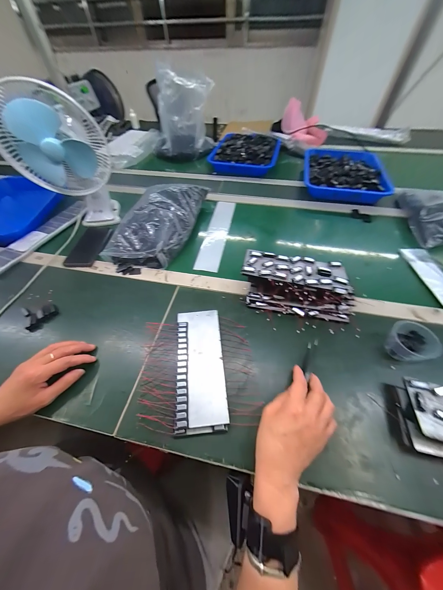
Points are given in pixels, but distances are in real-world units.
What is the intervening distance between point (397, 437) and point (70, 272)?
0.719m

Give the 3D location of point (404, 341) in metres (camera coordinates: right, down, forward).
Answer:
(0.319, 0.082, 0.360)

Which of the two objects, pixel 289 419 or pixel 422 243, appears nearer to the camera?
pixel 289 419

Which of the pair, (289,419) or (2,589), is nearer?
(2,589)

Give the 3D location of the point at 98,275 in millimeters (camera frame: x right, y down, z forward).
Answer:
(-300, -48, 505)

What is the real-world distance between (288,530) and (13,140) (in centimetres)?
81.5

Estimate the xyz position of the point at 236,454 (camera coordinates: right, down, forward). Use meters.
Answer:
(0.021, 0.227, 0.294)

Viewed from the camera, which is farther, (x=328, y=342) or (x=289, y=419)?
(x=328, y=342)

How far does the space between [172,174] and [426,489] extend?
1.007 m

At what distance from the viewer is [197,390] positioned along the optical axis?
0.332m

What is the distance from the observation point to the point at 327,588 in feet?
2.125

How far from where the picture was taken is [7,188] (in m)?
0.735

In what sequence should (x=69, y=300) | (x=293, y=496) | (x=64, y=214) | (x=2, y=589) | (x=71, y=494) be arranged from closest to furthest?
(x=2, y=589) < (x=71, y=494) < (x=293, y=496) < (x=69, y=300) < (x=64, y=214)

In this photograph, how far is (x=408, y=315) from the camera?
425mm

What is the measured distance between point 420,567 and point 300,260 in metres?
0.672

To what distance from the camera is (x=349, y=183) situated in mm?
691

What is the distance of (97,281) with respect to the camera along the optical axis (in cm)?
48.7

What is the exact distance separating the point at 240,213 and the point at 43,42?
1.116 m

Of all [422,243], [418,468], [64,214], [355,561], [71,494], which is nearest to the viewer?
[71,494]

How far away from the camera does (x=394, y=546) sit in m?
0.479

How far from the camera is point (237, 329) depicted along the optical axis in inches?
16.03

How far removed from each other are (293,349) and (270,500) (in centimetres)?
21.1

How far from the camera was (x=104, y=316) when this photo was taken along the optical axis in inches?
17.94
